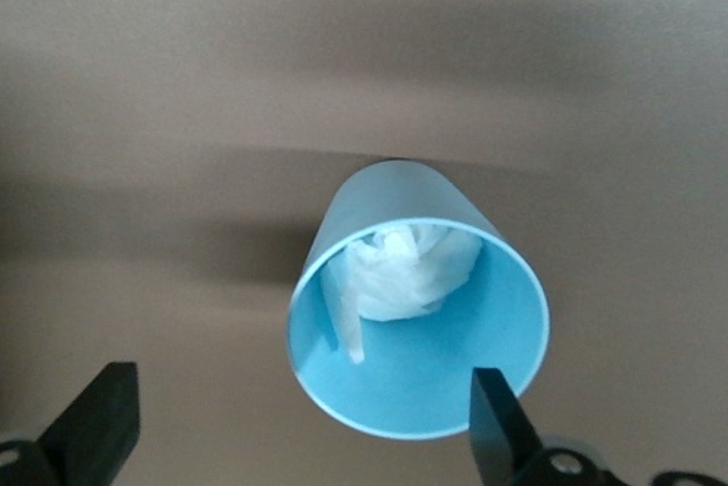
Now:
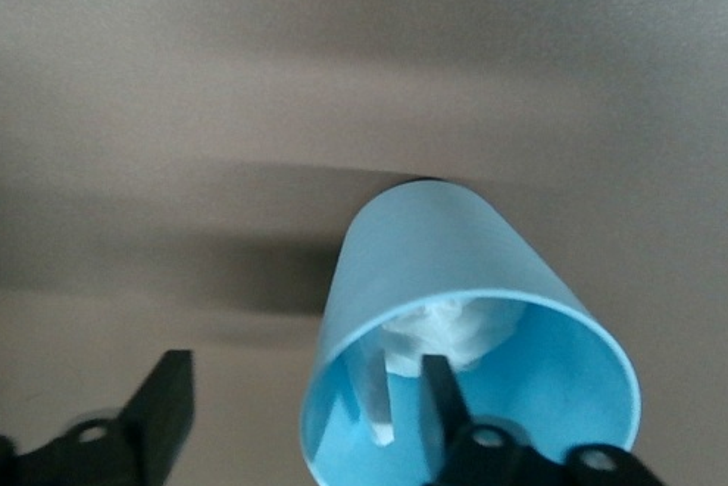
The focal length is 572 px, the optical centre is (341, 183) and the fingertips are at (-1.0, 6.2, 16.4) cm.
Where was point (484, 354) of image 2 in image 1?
[442, 296]
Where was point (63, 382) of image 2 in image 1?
[92, 343]
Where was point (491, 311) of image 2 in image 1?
[446, 261]
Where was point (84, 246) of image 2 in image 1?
[111, 221]
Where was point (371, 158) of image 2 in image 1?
[352, 143]
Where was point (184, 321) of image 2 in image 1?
[194, 288]
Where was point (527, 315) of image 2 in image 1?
[477, 267]
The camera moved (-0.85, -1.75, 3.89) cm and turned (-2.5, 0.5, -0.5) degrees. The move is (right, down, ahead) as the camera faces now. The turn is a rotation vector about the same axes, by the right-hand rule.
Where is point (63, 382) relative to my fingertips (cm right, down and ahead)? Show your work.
Match in image 1: (92, 343)
Lens distortion: small
With the camera's turn undone = (92, 343) rotated by (2.5, -0.5, 0.5) degrees = (88, 315)
Shift in y = 315 − 382 = -67 px
Pixels from centre = 315 − 183 = 132 px
Depth = (focal length × move down − pixels from centre × move ahead) / shift = (572 × (-1.75) − 132 × 3.89) / (-67) = (-1001 − 513.48) / (-67) = -1514.48 / (-67) = 22.6 cm
Right of the camera = (x − centre x) × depth / focal length = (63 − 341) × 22.6 / 572 = -11.0 cm
Down from the camera = (y − centre y) × depth / focal length = (382 − 183) × 22.6 / 572 = 7.9 cm
From the fingertips = (right, down, depth) − fingertips = (-11.0, 7.9, 22.6) − (-1.0, 6.2, 16.4) = (-10.0, 1.7, 6.2) cm
Would closing now pinch that exact spot? no
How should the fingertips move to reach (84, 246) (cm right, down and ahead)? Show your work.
Match in image 1: (111, 221)
Lens distortion: small
With the camera's turn undone = (111, 221) rotated by (2.5, -0.5, 0.5) degrees = (105, 194)
Shift in y = 194 − 246 = -52 px
Pixels from centre = 194 − 183 = 11 px
Depth = (focal length × move down − pixels from centre × move ahead) / shift = (572 × (-1.75) − 11 × 3.89) / (-52) = (-1001 − 42.79) / (-52) = -1043.79 / (-52) = 20.1 cm
Right of the camera = (x − centre x) × depth / focal length = (84 − 341) × 20.1 / 572 = -9.0 cm
Down from the camera = (y − centre y) × depth / focal length = (246 − 183) × 20.1 / 572 = 2.2 cm
From the fingertips = (right, down, depth) − fingertips = (-9.0, 2.2, 20.1) − (-1.0, 6.2, 16.4) = (-8.0, -4.0, 3.7) cm
Would closing now pinch that exact spot? no
